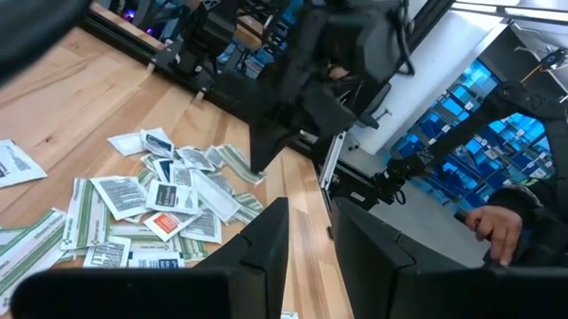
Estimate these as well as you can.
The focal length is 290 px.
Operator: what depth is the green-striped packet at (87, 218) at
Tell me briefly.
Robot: Maybe 0.260 m.
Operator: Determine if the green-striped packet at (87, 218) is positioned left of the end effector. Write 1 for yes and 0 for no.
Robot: 1
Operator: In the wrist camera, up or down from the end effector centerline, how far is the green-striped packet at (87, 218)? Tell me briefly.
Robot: About 0.082 m down.
